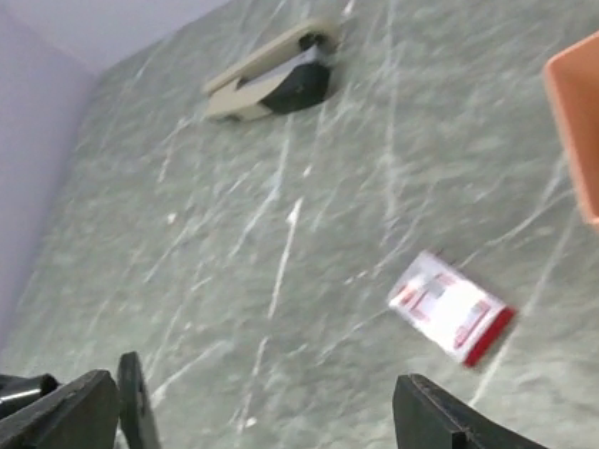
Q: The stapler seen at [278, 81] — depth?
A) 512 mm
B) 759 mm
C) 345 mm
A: A
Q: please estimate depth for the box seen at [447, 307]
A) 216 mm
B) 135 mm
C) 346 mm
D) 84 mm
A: C
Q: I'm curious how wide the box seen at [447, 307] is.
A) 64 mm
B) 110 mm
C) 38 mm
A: C
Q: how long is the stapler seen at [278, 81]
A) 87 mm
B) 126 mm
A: B
